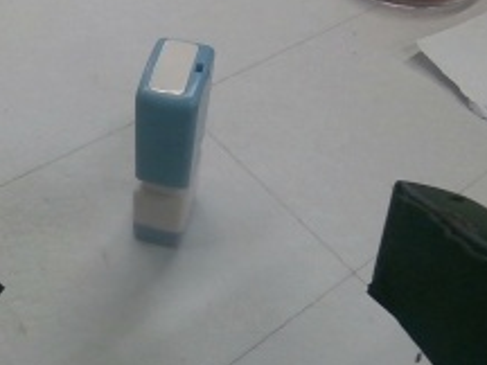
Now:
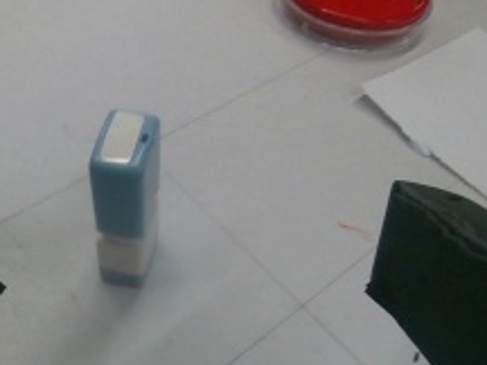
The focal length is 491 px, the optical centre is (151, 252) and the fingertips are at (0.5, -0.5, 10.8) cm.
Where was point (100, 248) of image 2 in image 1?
[137, 201]
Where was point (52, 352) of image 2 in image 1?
[81, 313]
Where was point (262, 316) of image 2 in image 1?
[310, 282]
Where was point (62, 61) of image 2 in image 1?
[92, 8]
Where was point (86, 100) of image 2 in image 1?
[117, 49]
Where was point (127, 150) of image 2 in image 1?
[180, 81]
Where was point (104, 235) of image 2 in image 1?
[144, 184]
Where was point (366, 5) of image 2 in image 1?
out of view
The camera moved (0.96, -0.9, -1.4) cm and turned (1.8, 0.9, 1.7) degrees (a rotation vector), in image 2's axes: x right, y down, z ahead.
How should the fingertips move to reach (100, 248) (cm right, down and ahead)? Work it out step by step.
In image 1: (137, 201)
Lens distortion: small
Corrected for the turn = (137, 201) rotated by (-1.8, -0.9, -1.7) degrees = (128, 217)
Disparity in y = 217 − 248 = -31 px
Pixels from centre = 217 − 252 = -35 px
Depth = (focal length × move down − pixels from centre × move ahead) ÷ disparity = (491 × (-0.9) − (-35) × (-1.4)) ÷ (-31) = (-441.9 − 49) ÷ (-31) = -490.9 ÷ (-31) = 15.8 cm
Right of the camera = (x − centre x) × depth ÷ focal length = (100 − 151) × 15.8 ÷ 491 = -1.6 cm
Down from the camera = (y − centre y) × depth ÷ focal length = (248 − 252) × 15.8 ÷ 491 = -0.1 cm
Offset = (right, down, depth) − fingertips = (-1.6, -0.1, 15.8) − (0.5, -0.5, 10.8) = (-2.1, 0.4, 5.0) cm
Between the fingers? no
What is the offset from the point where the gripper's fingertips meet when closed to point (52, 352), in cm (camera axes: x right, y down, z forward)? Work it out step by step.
In image 1: (81, 313)
Lens distortion: small
Corrected for the turn = (81, 313) rotated by (-1.8, -0.9, -1.7) degrees = (75, 331)
Disparity in x = 75 − 52 = 23 px
Pixels from centre = 75 − 151 = -76 px
Depth = (focal length × move right − pixels from centre × move ahead) ÷ disparity = (491 × 0.96 − (-76) × (-1.4)) ÷ 23 = (471.36 − 106.4) ÷ 23 = 364.96 ÷ 23 = 15.9 cm
Right of the camera = (x − centre x) × depth ÷ focal length = (52 − 151) × 15.9 ÷ 491 = -3.2 cm
Down from the camera = (y − centre y) × depth ÷ focal length = (352 − 252) × 15.9 ÷ 491 = 3.2 cm
Offset = (right, down, depth) − fingertips = (-3.2, 3.2, 15.9) − (0.5, -0.5, 10.8) = (-3.7, 3.7, 5.1) cm
Between the fingers? no
